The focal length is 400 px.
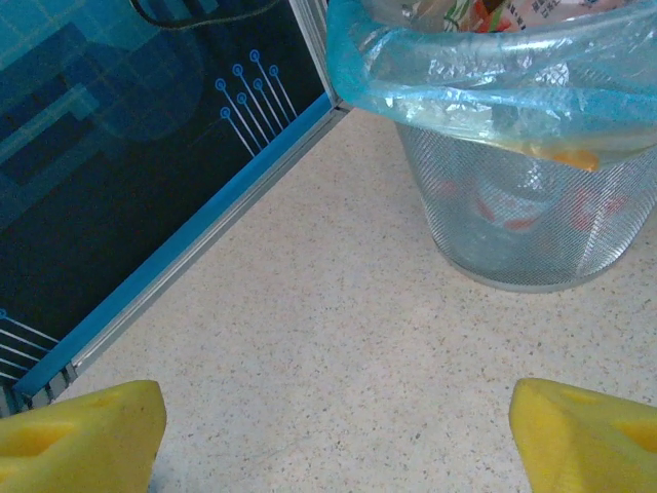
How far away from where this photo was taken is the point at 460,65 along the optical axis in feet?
0.652

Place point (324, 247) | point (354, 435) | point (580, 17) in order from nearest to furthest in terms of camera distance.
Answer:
point (580, 17)
point (354, 435)
point (324, 247)

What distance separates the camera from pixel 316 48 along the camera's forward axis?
683mm

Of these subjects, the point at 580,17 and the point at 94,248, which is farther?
the point at 94,248

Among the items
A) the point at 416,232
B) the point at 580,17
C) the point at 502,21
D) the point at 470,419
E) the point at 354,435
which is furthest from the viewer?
the point at 416,232

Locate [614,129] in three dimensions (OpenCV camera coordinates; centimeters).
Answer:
(14.9, -6.3, 20.8)

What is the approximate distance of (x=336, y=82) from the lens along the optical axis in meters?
0.248

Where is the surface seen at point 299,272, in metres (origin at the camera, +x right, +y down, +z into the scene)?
(-0.039, 0.028, 0.517)

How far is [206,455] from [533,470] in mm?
412

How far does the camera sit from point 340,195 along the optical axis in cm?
57.2

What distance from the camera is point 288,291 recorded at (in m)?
0.506

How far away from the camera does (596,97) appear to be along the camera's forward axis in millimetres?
194

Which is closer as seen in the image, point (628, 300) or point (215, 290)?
point (628, 300)

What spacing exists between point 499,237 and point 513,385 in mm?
136

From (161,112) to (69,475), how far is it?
592 millimetres

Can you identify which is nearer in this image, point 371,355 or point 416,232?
point 371,355

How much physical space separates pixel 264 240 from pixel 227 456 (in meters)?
0.277

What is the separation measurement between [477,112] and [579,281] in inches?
10.21

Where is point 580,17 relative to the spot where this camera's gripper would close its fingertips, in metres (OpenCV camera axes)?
(0.111, -0.139, 0.085)

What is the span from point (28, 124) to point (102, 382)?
332 mm

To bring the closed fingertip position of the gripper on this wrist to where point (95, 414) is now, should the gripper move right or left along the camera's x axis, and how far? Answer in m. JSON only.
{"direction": "left", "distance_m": 0.044}

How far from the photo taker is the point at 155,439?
0.090 metres

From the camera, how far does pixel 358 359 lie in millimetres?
424

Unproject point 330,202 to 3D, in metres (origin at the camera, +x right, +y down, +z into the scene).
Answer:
(0.000, -0.067, 0.569)

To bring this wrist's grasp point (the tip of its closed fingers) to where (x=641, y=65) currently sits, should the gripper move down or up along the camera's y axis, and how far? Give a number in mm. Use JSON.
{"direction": "up", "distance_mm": 118}

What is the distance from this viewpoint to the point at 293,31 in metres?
0.653

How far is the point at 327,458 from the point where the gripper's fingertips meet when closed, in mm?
328
